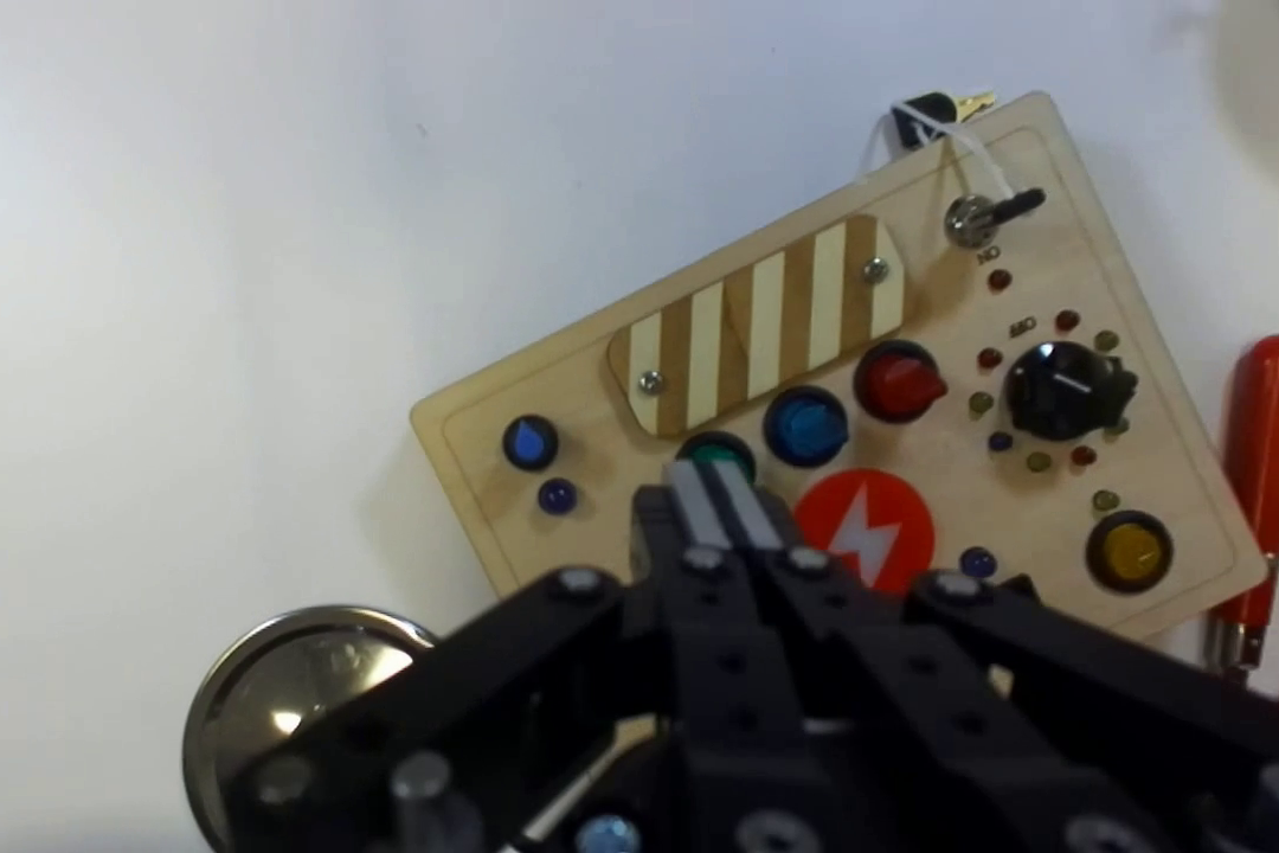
What width must the gripper clear to close on the yellow push button?
Answer:
It measures about 0.022 m.
